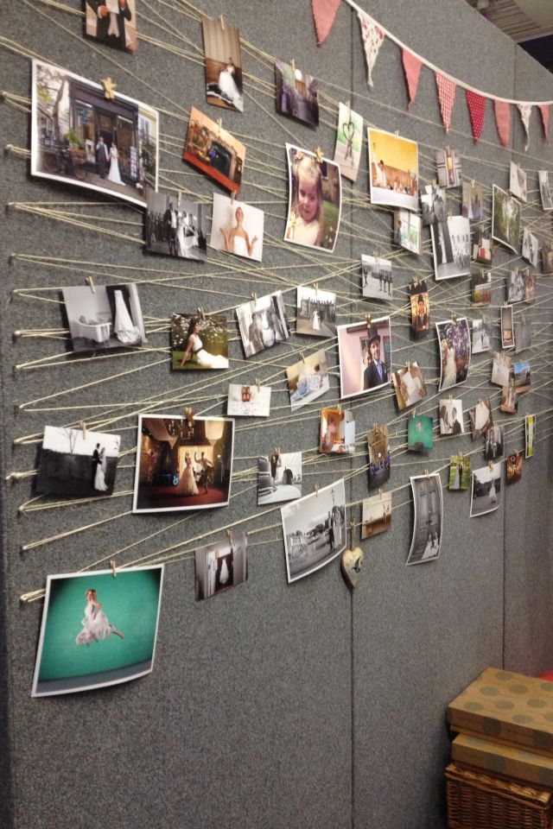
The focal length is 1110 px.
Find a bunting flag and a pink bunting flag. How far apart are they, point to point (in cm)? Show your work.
Bunting flag: at (370, 41), depth ≈ 273.8 cm
Pink bunting flag: at (411, 73), depth ≈ 291.0 cm
Gap in the image plane ≈ 12.6 cm
Depth gap = 291.0 - 273.8 = 17.2 cm
Straight-line distance = sqrt(gap in the image plane^2 + depth gap^2) = sqrt(12.6^2 + 17.2^2) = 21.3 cm
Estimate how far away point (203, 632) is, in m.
2.332
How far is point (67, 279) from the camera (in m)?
2.070
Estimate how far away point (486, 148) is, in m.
3.379
